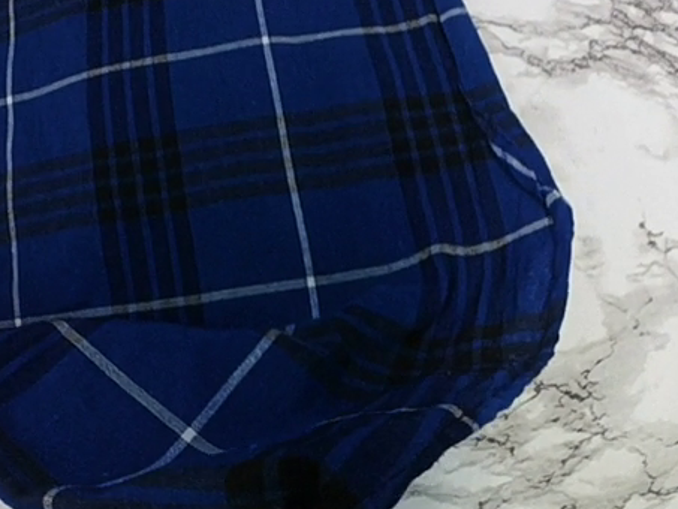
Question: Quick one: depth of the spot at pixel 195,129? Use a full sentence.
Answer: From the viewpoint of this photo, the spot at pixel 195,129 is 0.204 metres away.

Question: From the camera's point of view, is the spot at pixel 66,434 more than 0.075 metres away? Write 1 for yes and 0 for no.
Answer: 1

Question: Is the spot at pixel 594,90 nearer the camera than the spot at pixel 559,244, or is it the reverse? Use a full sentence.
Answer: Comparing the spot at pixel 594,90 with the spot at pixel 559,244, the nearer to the camera is the spot at pixel 559,244.

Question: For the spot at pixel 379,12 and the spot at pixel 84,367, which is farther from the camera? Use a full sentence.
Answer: Of the spot at pixel 379,12 and the spot at pixel 84,367, the one farther from the camera is the spot at pixel 379,12.

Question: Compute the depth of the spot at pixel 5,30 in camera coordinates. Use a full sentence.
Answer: Looking through the camera, the spot at pixel 5,30 is about 0.206 metres away.

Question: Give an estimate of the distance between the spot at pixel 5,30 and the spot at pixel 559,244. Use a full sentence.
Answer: The spot at pixel 5,30 and the spot at pixel 559,244 sit about 0.269 metres from each other.

